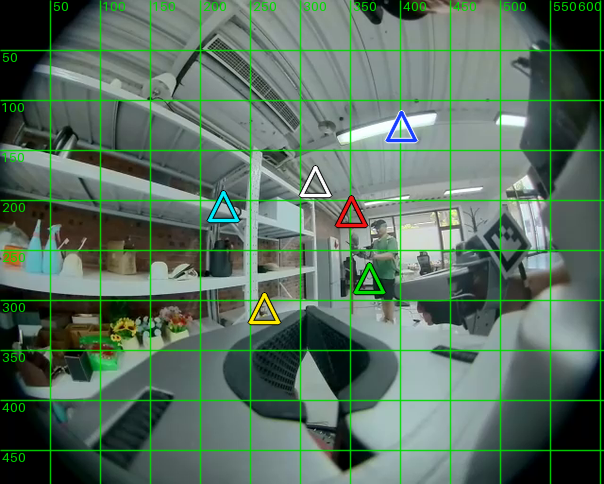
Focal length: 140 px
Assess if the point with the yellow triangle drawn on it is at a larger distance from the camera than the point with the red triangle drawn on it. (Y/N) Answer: N.
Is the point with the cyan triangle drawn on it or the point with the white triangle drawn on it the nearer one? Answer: point with the cyan triangle drawn on it
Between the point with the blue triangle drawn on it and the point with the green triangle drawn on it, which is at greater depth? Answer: point with the green triangle drawn on it
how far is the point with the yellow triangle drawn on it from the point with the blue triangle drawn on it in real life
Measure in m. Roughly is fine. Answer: 2.3
